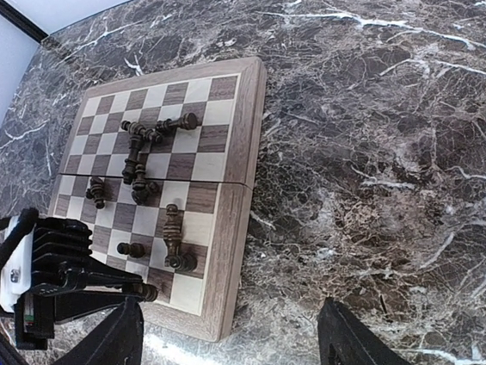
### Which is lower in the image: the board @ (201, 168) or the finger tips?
the finger tips

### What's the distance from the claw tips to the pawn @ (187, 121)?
about 8.8 inches

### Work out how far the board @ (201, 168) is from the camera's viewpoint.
about 11.1 inches

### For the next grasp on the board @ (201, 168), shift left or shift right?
left

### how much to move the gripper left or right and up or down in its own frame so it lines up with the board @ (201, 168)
left 1.1 inches and down 1.3 inches

